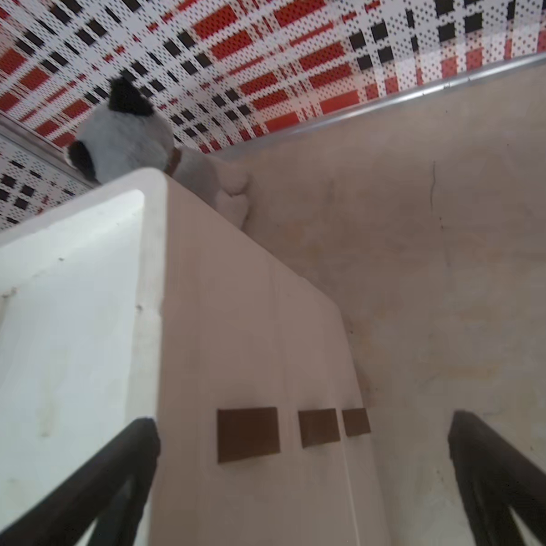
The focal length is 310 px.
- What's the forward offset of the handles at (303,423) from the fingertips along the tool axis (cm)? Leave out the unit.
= 7.4
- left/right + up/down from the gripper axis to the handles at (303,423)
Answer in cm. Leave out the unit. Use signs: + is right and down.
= (0.1, 8.6)
